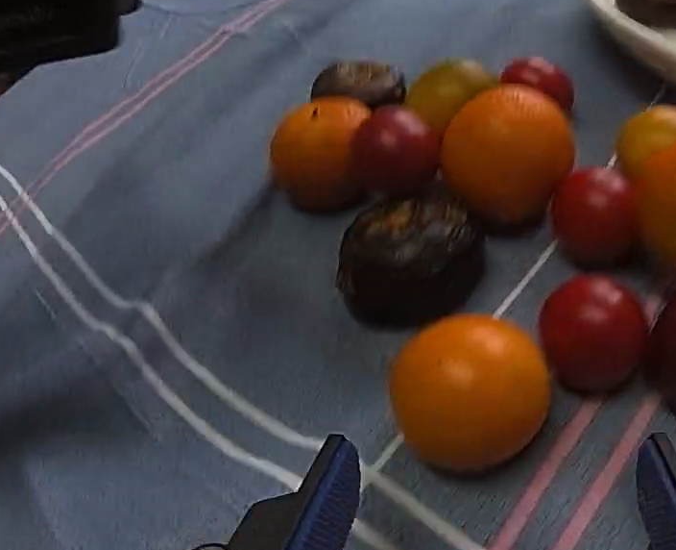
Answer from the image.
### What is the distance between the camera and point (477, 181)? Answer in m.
0.178 m

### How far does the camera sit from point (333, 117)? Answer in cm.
20.9 cm

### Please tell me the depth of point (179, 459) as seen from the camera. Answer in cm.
16.8 cm

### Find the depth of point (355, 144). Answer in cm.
19.6 cm

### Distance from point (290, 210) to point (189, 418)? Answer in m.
0.089 m

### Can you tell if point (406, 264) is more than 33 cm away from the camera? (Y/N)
N

